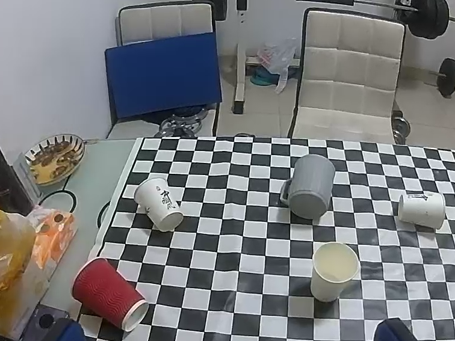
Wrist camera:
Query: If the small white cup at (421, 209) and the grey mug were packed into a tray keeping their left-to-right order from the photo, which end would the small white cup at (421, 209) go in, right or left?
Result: right
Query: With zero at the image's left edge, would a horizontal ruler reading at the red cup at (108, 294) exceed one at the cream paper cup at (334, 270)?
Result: no
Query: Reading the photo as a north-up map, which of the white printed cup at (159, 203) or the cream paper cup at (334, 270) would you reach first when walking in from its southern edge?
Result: the cream paper cup
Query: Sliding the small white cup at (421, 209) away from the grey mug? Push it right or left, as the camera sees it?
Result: right
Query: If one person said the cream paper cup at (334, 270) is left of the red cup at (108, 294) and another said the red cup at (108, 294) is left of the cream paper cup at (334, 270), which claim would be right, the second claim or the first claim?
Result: the second claim
